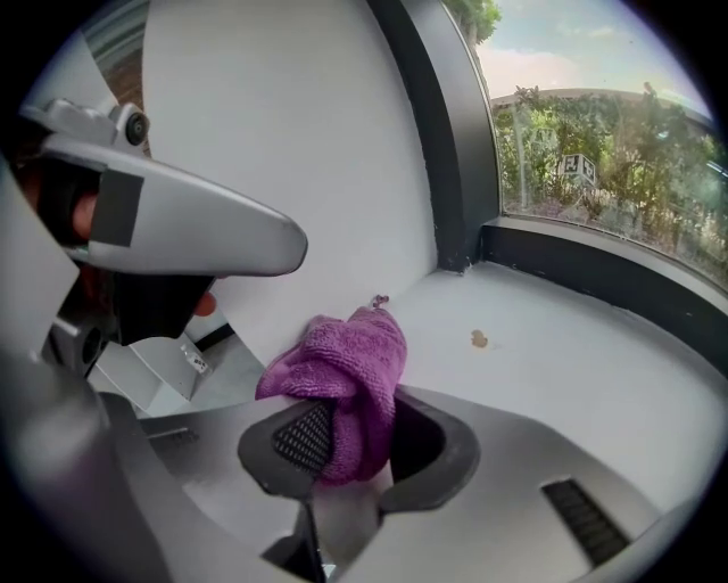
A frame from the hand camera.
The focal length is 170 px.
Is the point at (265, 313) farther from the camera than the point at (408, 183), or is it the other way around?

The point at (408, 183).

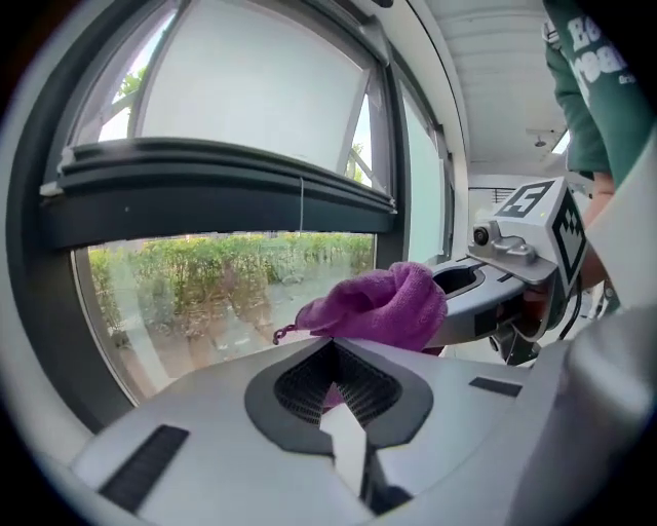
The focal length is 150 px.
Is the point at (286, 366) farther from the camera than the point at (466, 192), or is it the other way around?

The point at (466, 192).

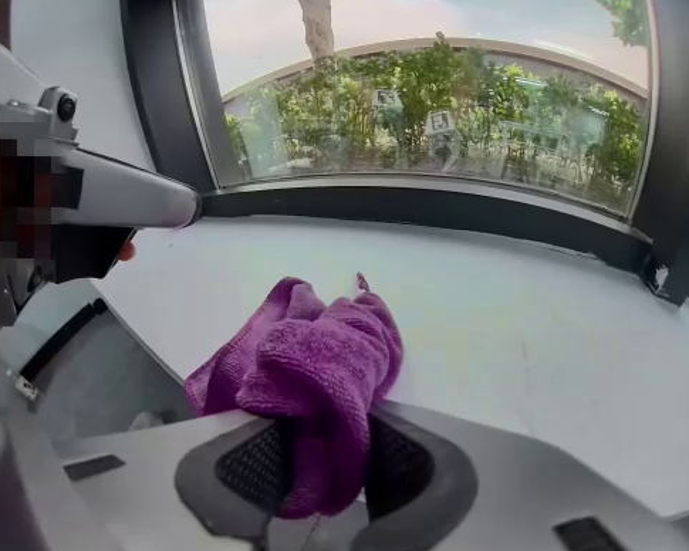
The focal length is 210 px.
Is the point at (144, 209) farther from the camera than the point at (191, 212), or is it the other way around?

The point at (191, 212).

